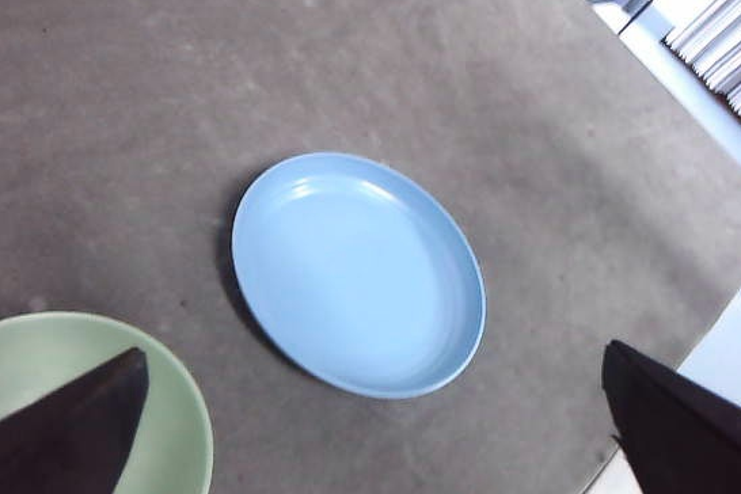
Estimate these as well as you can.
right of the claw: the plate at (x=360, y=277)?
no
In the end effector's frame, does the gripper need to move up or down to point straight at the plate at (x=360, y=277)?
down
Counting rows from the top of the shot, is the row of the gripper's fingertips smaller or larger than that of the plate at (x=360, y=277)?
larger
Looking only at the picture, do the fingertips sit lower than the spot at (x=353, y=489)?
no
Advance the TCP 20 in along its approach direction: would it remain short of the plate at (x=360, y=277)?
no
